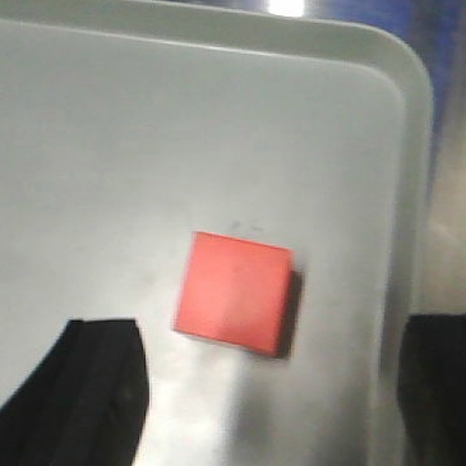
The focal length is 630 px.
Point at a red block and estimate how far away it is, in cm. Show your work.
Pixel: (236, 285)
Edges: (225, 342), (248, 242)
Apparent span = √((248 − 225)² + (342 − 242)²) = 103 px
True span ≈ 3.4 cm
Distance from the camera = focal length × true span ÷ apparent span = 630 × 3.4 ÷ 103 = 20.8 cm
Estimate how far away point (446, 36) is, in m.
0.285
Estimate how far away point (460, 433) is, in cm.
8.7
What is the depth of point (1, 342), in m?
0.248
